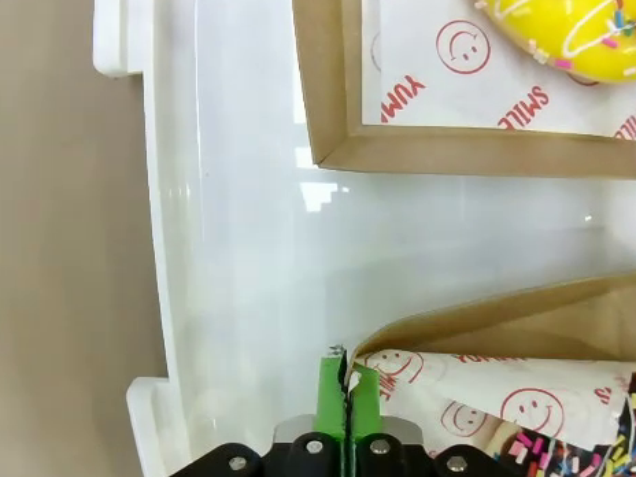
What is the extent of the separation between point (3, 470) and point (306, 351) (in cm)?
18.2

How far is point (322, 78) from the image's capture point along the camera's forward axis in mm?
138

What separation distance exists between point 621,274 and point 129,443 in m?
0.207

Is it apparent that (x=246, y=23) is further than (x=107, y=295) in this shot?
No

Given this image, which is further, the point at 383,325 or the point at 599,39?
the point at 383,325

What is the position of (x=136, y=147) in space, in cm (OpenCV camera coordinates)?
(-6.4, -3.2, 16.6)

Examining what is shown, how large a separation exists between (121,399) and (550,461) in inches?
6.40

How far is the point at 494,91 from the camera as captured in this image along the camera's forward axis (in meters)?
0.147

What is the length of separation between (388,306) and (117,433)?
12.8cm

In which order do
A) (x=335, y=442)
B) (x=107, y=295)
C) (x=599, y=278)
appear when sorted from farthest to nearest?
(x=107, y=295) > (x=599, y=278) > (x=335, y=442)

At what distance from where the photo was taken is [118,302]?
17.8 centimetres

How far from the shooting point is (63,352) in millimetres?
184

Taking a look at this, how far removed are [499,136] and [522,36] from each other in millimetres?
33

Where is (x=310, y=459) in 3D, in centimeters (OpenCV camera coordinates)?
(-0.2, 4.7, 9.8)

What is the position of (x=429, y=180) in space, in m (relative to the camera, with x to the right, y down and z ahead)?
(0.036, -0.019, 0.157)

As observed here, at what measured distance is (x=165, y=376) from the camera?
0.182m

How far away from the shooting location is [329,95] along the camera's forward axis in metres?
0.140

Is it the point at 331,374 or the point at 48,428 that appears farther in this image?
the point at 48,428

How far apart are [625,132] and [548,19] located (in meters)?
0.056

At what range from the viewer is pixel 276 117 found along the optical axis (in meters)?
0.154

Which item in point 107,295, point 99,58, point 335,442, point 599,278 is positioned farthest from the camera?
point 107,295

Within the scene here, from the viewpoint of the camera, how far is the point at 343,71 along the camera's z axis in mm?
144

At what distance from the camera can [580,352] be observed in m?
0.155
